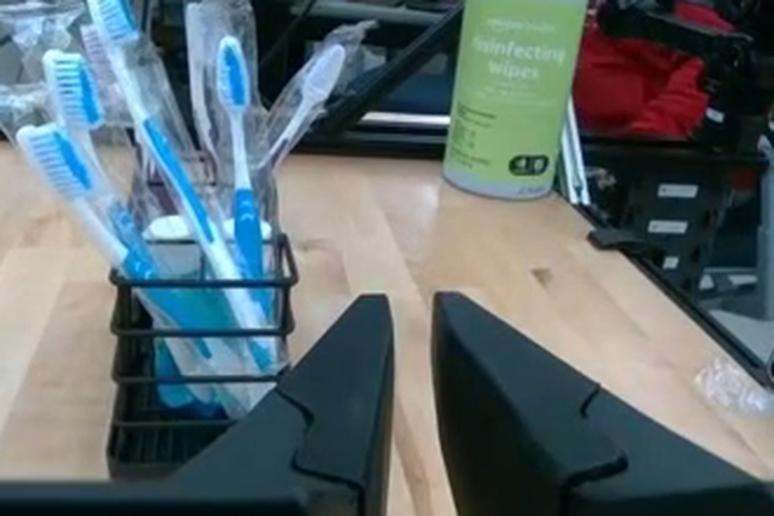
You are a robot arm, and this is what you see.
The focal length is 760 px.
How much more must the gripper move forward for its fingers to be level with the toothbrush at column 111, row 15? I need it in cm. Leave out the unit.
20.8
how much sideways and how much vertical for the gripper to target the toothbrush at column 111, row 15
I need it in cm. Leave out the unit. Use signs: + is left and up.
9.9, 1.6
